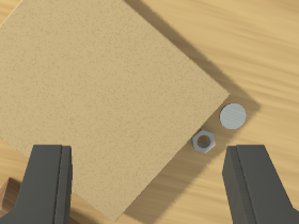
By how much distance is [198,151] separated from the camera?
39.1 centimetres

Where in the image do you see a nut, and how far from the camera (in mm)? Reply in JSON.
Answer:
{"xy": [206, 144], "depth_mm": 386}

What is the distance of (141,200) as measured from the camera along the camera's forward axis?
396 millimetres

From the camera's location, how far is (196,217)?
407mm

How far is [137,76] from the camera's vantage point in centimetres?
34.2

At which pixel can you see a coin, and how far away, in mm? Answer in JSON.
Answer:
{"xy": [232, 115], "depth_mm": 385}

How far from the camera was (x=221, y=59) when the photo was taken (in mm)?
373

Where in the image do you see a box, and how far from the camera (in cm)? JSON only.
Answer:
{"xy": [87, 85], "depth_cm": 33.9}

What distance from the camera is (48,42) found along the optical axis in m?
0.327
